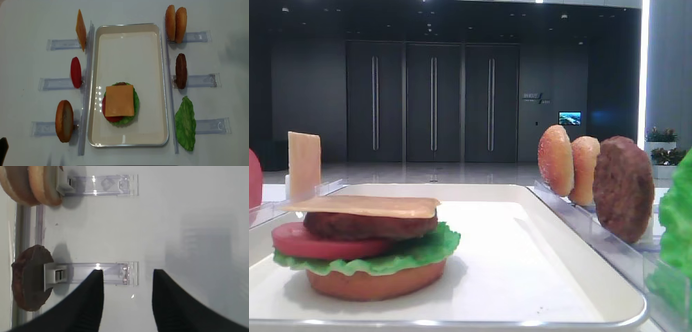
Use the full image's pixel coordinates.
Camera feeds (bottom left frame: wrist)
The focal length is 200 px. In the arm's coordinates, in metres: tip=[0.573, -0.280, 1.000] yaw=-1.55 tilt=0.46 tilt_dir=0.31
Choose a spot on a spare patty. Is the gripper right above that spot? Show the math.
Spare patty: at (29, 278)
Going straight down, the gripper lands at: (145, 264)
Gap right in the picture: about -0.147 m
Gap up in the picture: about -0.016 m
Picture right, in the arm's axes = (cos(yaw), sin(yaw)) = (cos(-1.55), sin(-1.55)) = (0.021, -1.000)
Picture up, in the arm's axes = (-sin(yaw), cos(yaw)) = (1.000, 0.021)
Move = gap right * picture right + gap up * picture up = -0.147 * (0.021, -1.000) + (-0.016) * (1.000, 0.021) = (-0.019, 0.147) m
New position = tip + move = (0.573, -0.280) + (-0.019, 0.147) = (0.554, -0.133) m
Distance to move = sqrt((-0.019)^2 + 0.147^2) = 0.148 m
Lined up (within 0.02 m)? 0.148 >= 0.02, so no
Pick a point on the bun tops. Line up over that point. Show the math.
Bun tops: at (34, 174)
Going straight down, the gripper lands at: (145, 264)
Gap right in the picture: about -0.137 m
Gap up in the picture: about 0.117 m
Picture right, in the arm's axes = (cos(yaw), sin(yaw)) = (cos(-1.55), sin(-1.55)) = (0.021, -1.000)
Picture up, in the arm's axes = (-sin(yaw), cos(yaw)) = (1.000, 0.021)
Move = gap right * picture right + gap up * picture up = -0.137 * (0.021, -1.000) + 0.117 * (1.000, 0.021) = (0.114, 0.139) m
New position = tip + move = (0.573, -0.280) + (0.114, 0.139) = (0.687, -0.141) m
Distance to move = sqrt(0.114^2 + 0.139^2) = 0.180 m
Already lined up (within 0.02 m)? 0.180 >= 0.02, so no
